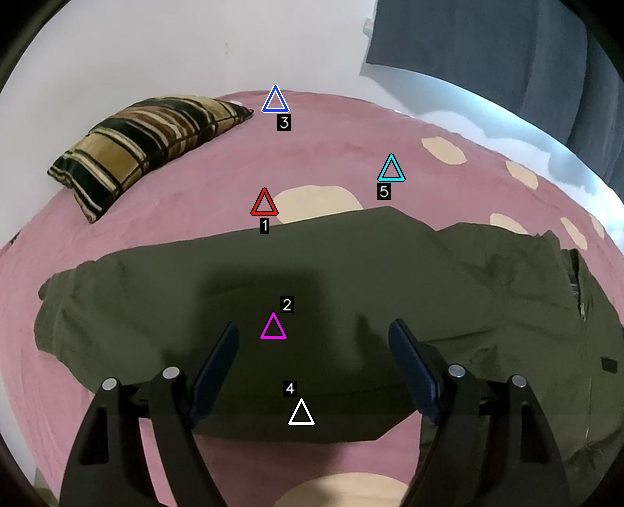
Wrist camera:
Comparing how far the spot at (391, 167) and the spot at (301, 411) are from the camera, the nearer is the spot at (301, 411).
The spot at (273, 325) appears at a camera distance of 0.151 m.
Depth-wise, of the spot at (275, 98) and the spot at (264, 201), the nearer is the spot at (264, 201).
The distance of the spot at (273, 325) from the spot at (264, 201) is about 0.153 m.
